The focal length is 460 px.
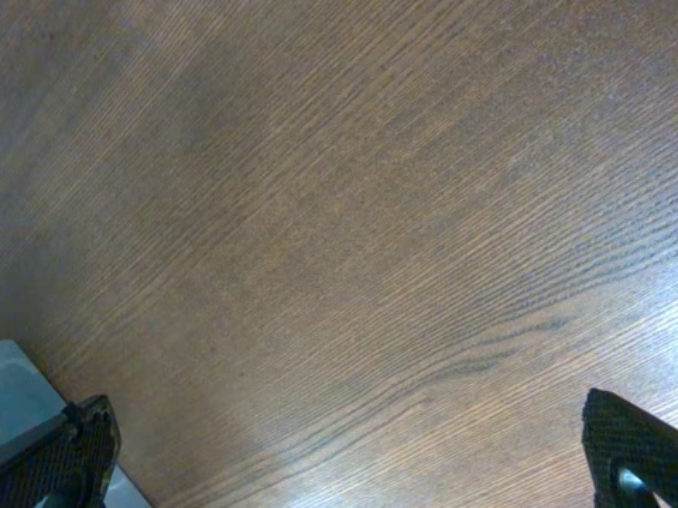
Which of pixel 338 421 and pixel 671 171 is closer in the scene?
pixel 671 171

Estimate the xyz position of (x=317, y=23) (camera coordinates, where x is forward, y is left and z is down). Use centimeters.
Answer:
(27.7, 1.3, -14.1)

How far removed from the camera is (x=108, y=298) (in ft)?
1.168

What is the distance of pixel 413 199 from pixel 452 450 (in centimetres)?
16.9

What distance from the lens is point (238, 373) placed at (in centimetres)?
33.7

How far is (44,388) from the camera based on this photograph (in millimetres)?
378

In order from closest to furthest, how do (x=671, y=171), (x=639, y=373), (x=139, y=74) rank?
1. (x=671, y=171)
2. (x=639, y=373)
3. (x=139, y=74)

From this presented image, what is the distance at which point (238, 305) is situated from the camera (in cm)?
32.7

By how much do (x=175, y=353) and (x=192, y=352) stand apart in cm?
1.5

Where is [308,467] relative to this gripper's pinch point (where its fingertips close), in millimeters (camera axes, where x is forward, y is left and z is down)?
(241, 22, 123)

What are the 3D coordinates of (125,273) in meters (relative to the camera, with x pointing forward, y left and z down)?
(0.348, 0.163, 0.015)

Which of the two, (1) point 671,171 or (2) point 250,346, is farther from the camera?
(2) point 250,346

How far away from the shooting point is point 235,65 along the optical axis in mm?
296

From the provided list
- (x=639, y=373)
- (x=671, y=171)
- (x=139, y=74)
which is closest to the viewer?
(x=671, y=171)

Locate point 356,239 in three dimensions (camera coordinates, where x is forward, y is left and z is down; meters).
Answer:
(0.296, -0.011, -0.009)

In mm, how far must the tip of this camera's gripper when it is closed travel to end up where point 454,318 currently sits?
207

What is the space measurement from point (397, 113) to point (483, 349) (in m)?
0.155

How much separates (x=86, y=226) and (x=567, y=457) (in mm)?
373

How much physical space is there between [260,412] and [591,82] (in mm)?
301

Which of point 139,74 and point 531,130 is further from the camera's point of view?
point 139,74

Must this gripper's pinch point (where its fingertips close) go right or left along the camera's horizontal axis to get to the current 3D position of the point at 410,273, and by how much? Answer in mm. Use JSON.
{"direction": "right", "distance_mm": 45}

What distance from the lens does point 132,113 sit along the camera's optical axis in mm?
322

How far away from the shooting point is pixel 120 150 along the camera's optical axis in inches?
12.96

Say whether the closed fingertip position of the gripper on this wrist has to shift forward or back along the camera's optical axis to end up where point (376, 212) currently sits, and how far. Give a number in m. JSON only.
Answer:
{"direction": "forward", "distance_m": 0.194}

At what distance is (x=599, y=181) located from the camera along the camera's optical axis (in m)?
0.253

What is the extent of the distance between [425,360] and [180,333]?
0.598ft

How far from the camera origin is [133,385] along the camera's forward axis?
14.39 inches
